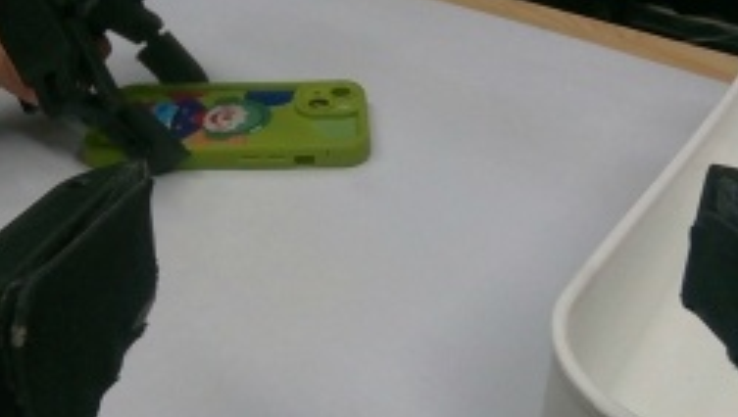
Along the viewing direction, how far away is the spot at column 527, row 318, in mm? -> Roughly 254 millimeters.
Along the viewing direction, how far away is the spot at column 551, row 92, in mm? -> Roughly 402 millimeters.
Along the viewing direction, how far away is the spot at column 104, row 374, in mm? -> Roughly 80 millimeters.
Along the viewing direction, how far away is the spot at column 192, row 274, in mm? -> Roughly 272 millimeters.
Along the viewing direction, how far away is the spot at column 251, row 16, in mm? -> Roughly 501 millimeters.
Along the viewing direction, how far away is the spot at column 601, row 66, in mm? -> Roughly 434 millimeters.
